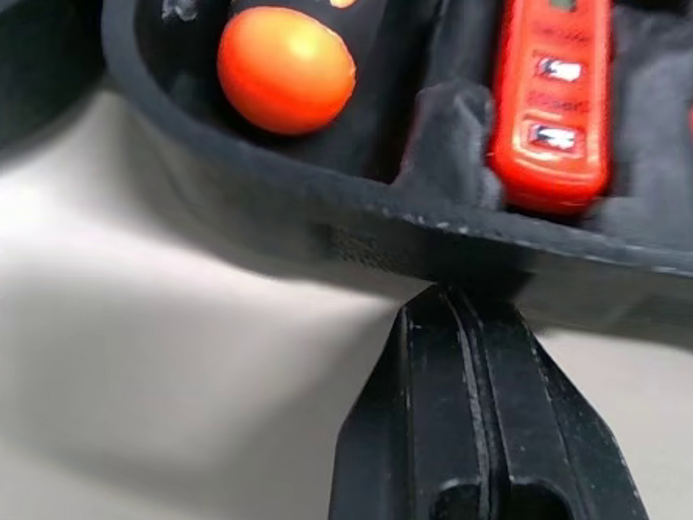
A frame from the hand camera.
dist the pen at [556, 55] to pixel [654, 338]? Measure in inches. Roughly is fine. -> Somewhere around 2 in.
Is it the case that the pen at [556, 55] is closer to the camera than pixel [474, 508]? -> No.
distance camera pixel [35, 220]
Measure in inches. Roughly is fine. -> Estimated at 4 in.
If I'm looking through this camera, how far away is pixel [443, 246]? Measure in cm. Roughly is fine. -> It's roughly 8 cm from the lens.
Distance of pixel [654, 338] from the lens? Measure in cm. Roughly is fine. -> Pixel [654, 338] sits about 10 cm away.
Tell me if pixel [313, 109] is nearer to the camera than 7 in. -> Yes.
